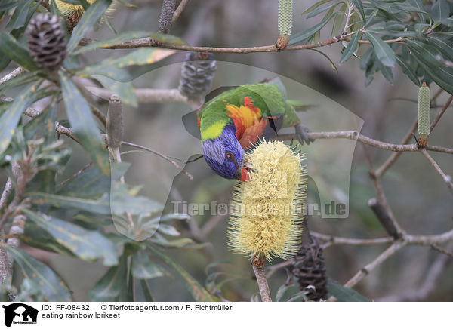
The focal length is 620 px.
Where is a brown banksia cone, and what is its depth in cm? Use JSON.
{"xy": [311, 271], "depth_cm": 76.3}
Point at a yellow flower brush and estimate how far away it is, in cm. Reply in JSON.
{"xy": [269, 204], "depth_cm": 63.1}
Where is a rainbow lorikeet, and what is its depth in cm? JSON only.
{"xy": [244, 124], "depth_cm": 72.7}
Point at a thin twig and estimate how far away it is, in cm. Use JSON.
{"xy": [228, 50], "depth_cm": 65.7}
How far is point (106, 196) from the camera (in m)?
0.561
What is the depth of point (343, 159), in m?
0.783
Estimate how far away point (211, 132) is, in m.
0.700
